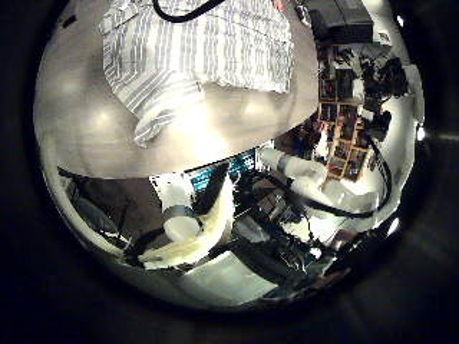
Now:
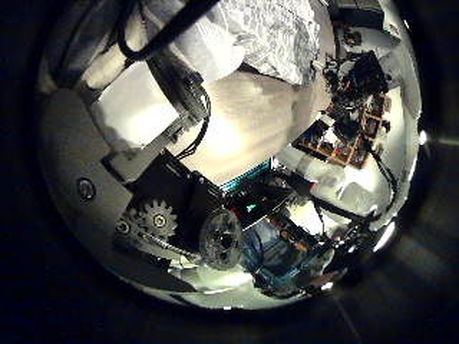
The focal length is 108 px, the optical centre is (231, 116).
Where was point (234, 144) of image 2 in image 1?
[218, 127]
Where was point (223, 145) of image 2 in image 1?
[209, 126]
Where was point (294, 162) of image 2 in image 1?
[276, 160]
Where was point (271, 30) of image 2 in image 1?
[248, 51]
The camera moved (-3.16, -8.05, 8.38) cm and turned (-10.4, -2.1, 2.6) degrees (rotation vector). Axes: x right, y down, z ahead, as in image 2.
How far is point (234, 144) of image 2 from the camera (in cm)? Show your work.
In image 1: (218, 127)
Lens distortion: small
Without the rotation = (218, 127) rotated by (10.4, 2.1, -2.6) degrees = (222, 108)
Parallax in y = 108 - 144 = -36 px
Pixels from centre = 108 - 116 = -8 px
Depth = (focal length * move down - pixels from centre * move ahead) / parallax = (108 * (-8.05) - (-8) * 8.38) / (-36) = (-869.4 - (-67.04)) / (-36) = -802.36 / (-36) = 22.3 cm
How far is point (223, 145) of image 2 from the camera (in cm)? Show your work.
In image 1: (209, 126)
Lens distortion: small
Without the rotation = (209, 126) rotated by (10.4, 2.1, -2.6) degrees = (213, 107)
Parallax in y = 107 - 145 = -38 px
Pixels from centre = 107 - 116 = -9 px
Depth = (focal length * move down - pixels from centre * move ahead) / parallax = (108 * (-8.05) - (-9) * 8.38) / (-38) = (-869.4 - (-75.42)) / (-38) = -793.98 / (-38) = 20.9 cm
